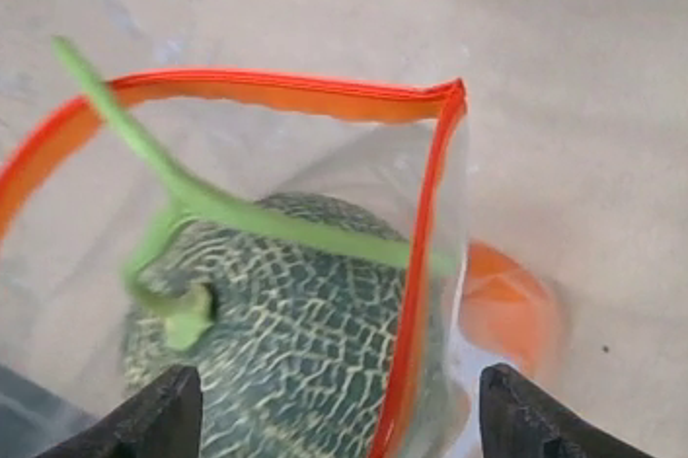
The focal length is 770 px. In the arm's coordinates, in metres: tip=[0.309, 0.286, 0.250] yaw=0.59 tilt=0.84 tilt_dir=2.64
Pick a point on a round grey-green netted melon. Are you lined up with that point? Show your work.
Round grey-green netted melon: pixel (295, 355)
Where the gripper would land if lowered straight down: (574, 250)
Error right in the image ≈ -0.044 m
Error up in the image ≈ -0.013 m
Image right, in the arm's axes = (cos(yaw), sin(yaw)) = (cos(0.59), sin(0.59)) = (0.831, 0.556)
Image up, in the arm's axes = (-sin(yaw), cos(yaw)) = (-0.556, 0.831)
Move = error right × image right + error up × image up = -0.044 × (0.831, 0.556) + (-0.013) × (-0.556, 0.831) = (-0.029, -0.035) m
Goal = tip + move = (0.309, 0.286) + (-0.029, -0.035) = (0.280, 0.251) m
Length of the move = √((-0.029)² + (-0.035)²) = 0.045 m
Lined up (within 0.02 m)? 0.045 ≥ 0.02, so no
